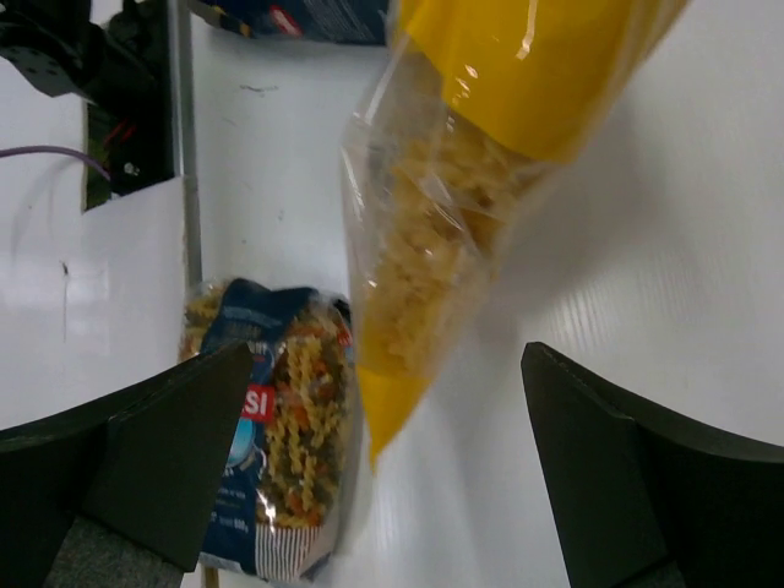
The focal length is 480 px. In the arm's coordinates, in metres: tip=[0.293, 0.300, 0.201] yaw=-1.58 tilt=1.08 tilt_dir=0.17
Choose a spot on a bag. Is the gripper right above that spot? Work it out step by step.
Bag: at (273, 521)
Going straight down, the gripper lands at: (397, 354)
Error right in the picture ≈ -0.121 m
Error up in the picture ≈ -0.096 m
Picture right, in the arm's axes = (cos(yaw), sin(yaw)) = (cos(-1.58), sin(-1.58)) = (-0.009, -1.000)
Picture up, in the arm's axes = (-sin(yaw), cos(yaw)) = (1.000, -0.009)
Move = error right × picture right + error up × picture up = -0.121 × (-0.009, -1.000) + (-0.096) × (1.000, -0.009) = (-0.095, 0.122) m
Goal = tip + move = (0.293, 0.300) + (-0.095, 0.122) = (0.198, 0.422) m
Distance to move = √((-0.095)² + 0.122²) = 0.155 m
Lined up (within 0.02 m)? 0.155 ≥ 0.02, so no
